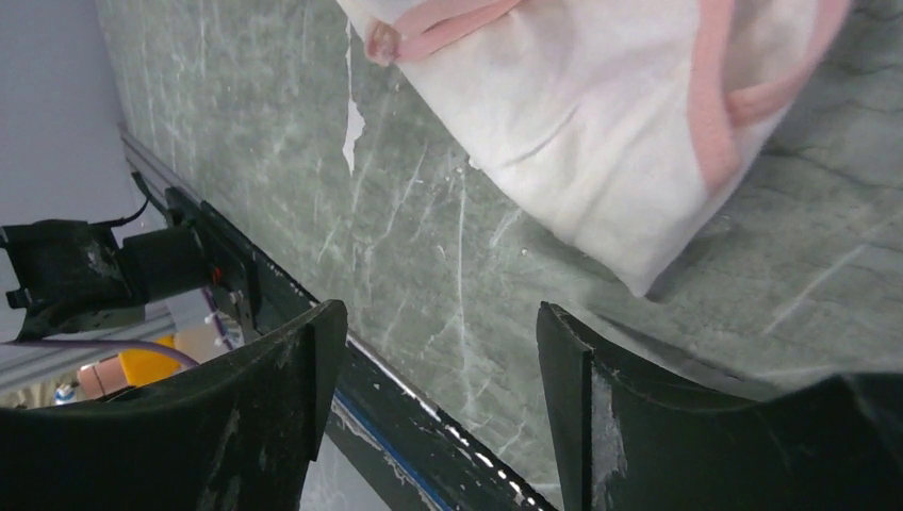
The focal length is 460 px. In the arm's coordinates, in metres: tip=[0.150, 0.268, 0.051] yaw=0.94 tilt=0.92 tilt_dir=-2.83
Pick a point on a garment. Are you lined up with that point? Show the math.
Garment: pixel (612, 101)
Spot straight below the gripper: (521, 276)
Gap right in the image ≈ 0.037 m
Gap up in the image ≈ 0.065 m
Image right, in the arm's axes = (cos(yaw), sin(yaw)) = (cos(0.94), sin(0.94)) = (0.590, 0.808)
Image up, in the arm's axes = (-sin(yaw), cos(yaw)) = (-0.808, 0.590)
Move = gap right × image right + gap up × image up = 0.037 × (0.590, 0.808) + 0.065 × (-0.808, 0.590) = (-0.031, 0.068) m
New position = tip + move = (0.150, 0.268) + (-0.031, 0.068) = (0.119, 0.336) m
Distance to move = √((-0.031)² + 0.068²) = 0.075 m
Lined up (within 0.02 m)? 0.075 ≥ 0.02, so no
